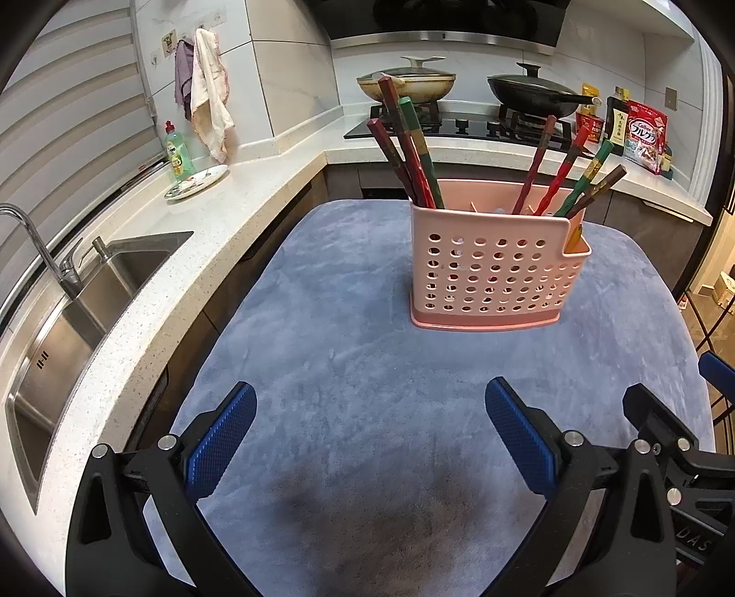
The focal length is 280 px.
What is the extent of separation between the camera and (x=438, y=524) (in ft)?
0.543

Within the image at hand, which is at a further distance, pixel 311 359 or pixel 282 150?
pixel 282 150

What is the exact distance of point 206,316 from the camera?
366mm

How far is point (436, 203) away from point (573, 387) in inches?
9.13

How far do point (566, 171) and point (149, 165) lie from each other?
1.086m

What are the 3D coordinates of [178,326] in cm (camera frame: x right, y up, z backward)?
(-24.0, -3.6, -29.7)

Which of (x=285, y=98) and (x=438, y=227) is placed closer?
(x=438, y=227)

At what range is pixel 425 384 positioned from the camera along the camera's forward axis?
0.258 metres

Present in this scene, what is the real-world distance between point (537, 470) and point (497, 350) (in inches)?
9.01

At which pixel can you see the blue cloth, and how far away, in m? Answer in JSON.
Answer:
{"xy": [350, 358], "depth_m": 0.285}

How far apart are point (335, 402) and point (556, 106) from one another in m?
0.911

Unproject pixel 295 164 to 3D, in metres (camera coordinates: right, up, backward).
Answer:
(-0.170, 0.312, -0.593)

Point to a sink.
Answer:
(83, 312)

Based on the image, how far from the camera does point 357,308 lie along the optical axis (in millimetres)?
333

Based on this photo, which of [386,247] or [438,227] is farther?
[386,247]

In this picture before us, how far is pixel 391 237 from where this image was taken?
429 millimetres

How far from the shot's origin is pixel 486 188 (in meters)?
0.241

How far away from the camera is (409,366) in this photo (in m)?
0.272

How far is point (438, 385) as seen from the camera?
0.833 feet
